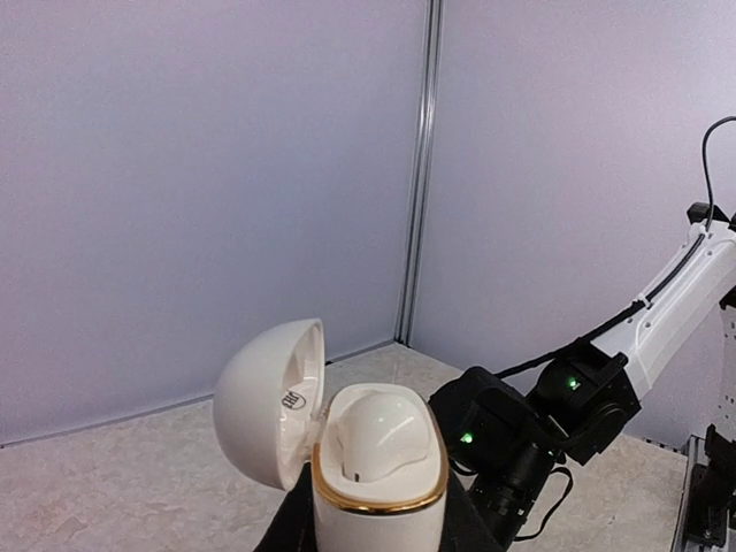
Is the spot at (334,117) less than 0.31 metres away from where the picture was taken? nope
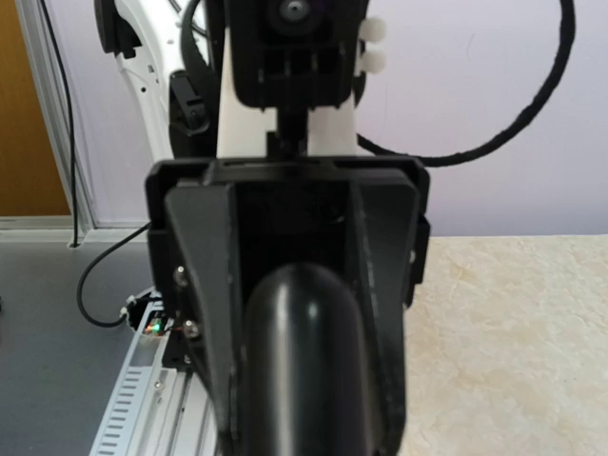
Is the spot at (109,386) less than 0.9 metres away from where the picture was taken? yep
